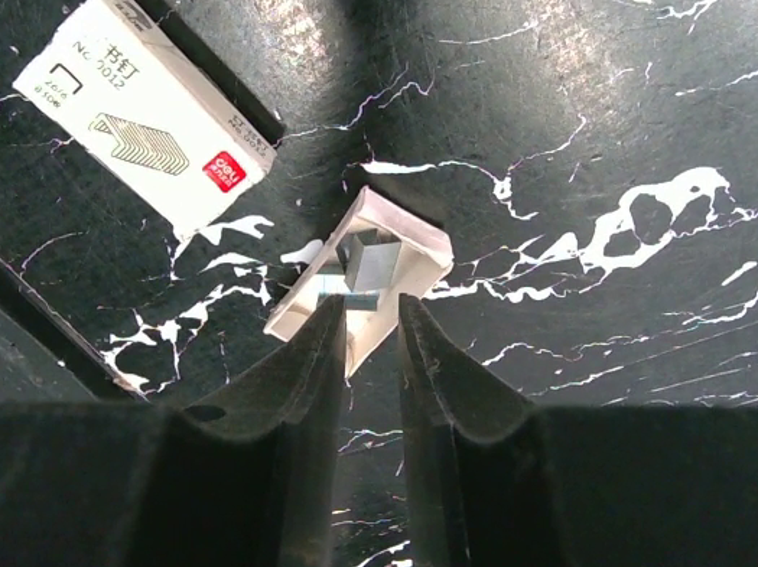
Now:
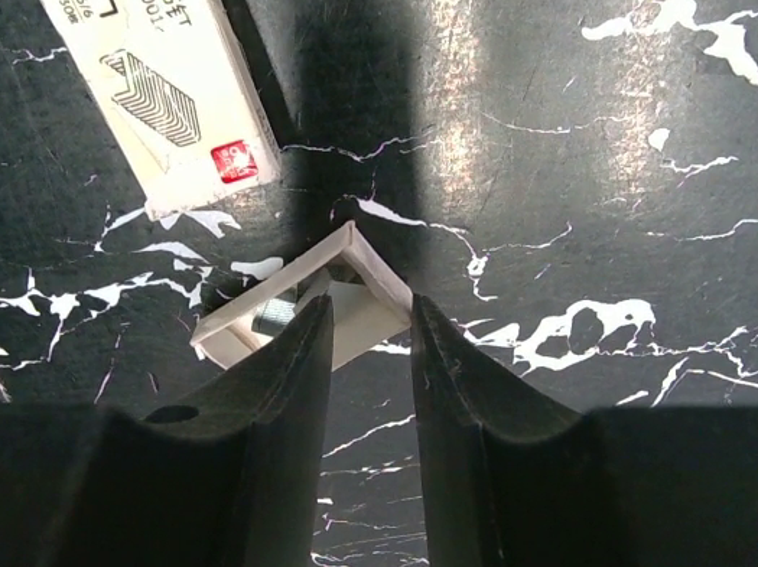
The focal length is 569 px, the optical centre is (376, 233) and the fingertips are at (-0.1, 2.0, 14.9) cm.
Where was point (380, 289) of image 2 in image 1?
[410, 244]
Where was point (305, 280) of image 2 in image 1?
[342, 253]
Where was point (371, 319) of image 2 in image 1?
[419, 270]
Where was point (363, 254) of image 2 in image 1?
[379, 216]
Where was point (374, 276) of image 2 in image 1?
[398, 233]
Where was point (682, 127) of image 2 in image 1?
out of view
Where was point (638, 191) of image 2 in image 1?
[645, 54]
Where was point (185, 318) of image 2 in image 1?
[264, 314]
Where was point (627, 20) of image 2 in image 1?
out of view
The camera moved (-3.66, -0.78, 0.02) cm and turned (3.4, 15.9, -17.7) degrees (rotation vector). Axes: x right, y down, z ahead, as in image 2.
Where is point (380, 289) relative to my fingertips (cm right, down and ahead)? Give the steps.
Same point in image 1: (410, 244)
Lens distortion: small
Without the rotation = (410, 244) rotated by (-3.4, -15.9, 17.7) degrees = (242, 263)
Disparity in x = 242 − 380 = -138 px
Pixels from centre = 242 − 376 = -134 px
Depth = (focal length × move right − pixels from centre × move ahead) / disparity = (569 × (-3.66) − (-134) × 0.02) / (-138) = (-2082.54 − (-2.68)) / (-138) = -2079.86 / (-138) = 15.1 cm
Right of the camera = (x − centre x) × depth / focal length = (380 − 376) × 15.1 / 569 = 0.1 cm
Down from the camera = (y − centre y) × depth / focal length = (289 − 233) × 15.1 / 569 = 1.5 cm
Offset = (right, down, depth) − fingertips = (0.1, 1.5, 15.1) − (-0.1, 2.0, 14.9) = (0.2, -0.5, 0.2) cm
Between the fingers? yes
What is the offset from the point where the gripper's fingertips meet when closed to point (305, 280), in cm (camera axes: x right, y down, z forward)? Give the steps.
Same point in image 1: (342, 253)
Lens distortion: small
Without the rotation = (342, 253) rotated by (-3.4, -15.9, 17.7) degrees = (168, 251)
Disparity in x = 168 − 305 = -137 px
Pixels from centre = 168 − 376 = -208 px
Depth = (focal length × move right − pixels from centre × move ahead) / disparity = (569 × (-3.66) − (-208) × 0.02) / (-137) = (-2082.54 − (-4.16)) / (-137) = -2078.38 / (-137) = 15.2 cm
Right of the camera = (x − centre x) × depth / focal length = (305 − 376) × 15.2 / 569 = -1.9 cm
Down from the camera = (y − centre y) × depth / focal length = (280 − 233) × 15.2 / 569 = 1.3 cm
Offset = (right, down, depth) − fingertips = (-1.9, 1.3, 15.2) − (-0.1, 2.0, 14.9) = (-1.8, -0.7, 0.3) cm
Between the fingers? maybe
